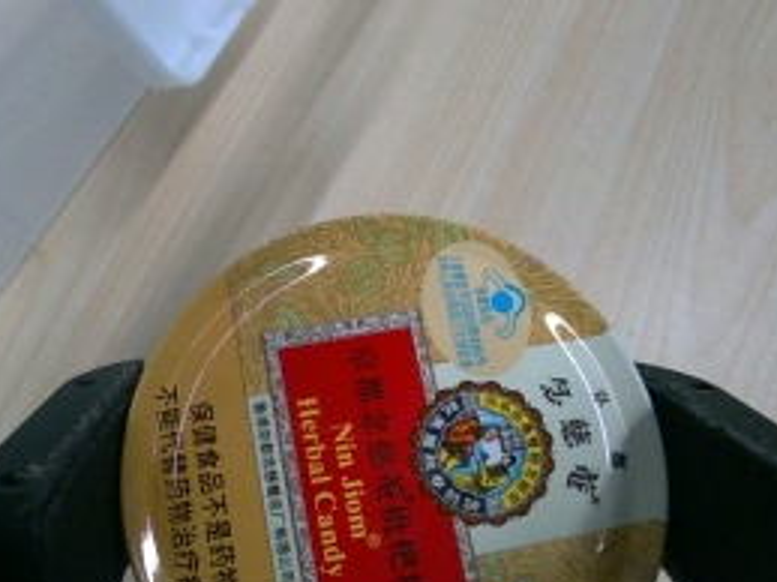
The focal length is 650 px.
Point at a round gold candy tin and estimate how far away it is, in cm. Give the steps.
Pixel: (397, 502)
Edge pixels: (127, 466), (661, 466)
Apparent span = 661 - 127 = 534 px
Physical span ≈ 6.5 cm
Depth = focal length * physical span / apparent span = 650 * 6.5 / 534 = 7.9 cm
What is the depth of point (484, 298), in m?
0.082
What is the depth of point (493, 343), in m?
0.081
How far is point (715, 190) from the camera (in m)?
0.187
